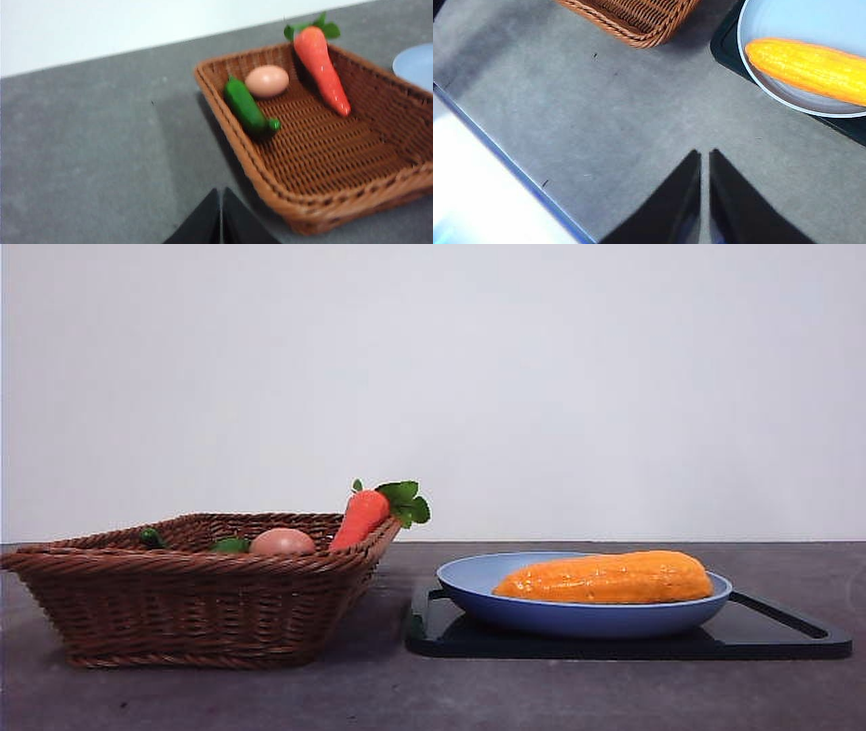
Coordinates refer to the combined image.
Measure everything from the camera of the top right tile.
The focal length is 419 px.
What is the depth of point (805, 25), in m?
0.458
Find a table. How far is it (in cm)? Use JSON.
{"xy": [538, 108], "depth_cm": 50.6}
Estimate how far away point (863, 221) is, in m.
0.362
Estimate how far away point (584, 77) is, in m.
0.510
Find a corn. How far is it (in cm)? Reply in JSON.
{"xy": [817, 72], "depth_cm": 38.4}
